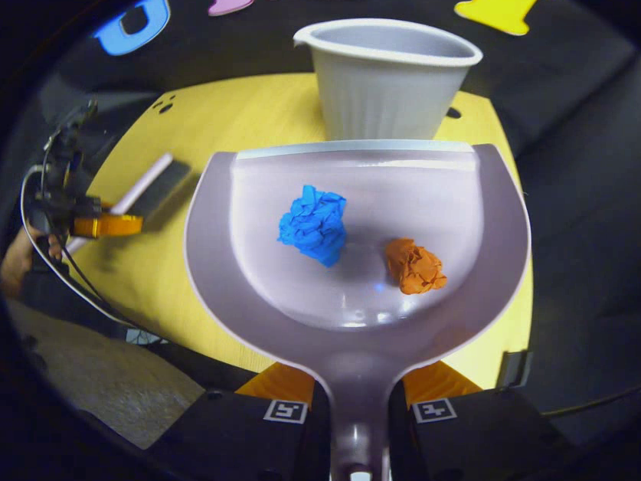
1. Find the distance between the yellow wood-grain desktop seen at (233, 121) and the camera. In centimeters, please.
Roughly 35.5 cm.
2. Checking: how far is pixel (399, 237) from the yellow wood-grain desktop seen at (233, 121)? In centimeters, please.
Roughly 36.8 cm.
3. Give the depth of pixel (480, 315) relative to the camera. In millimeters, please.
Roughly 100 mm.
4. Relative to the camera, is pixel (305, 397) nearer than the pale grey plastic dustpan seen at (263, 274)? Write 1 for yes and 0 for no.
1
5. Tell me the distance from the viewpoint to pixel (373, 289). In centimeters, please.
Roughly 14.7 cm.
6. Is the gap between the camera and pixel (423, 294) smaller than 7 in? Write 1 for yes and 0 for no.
1
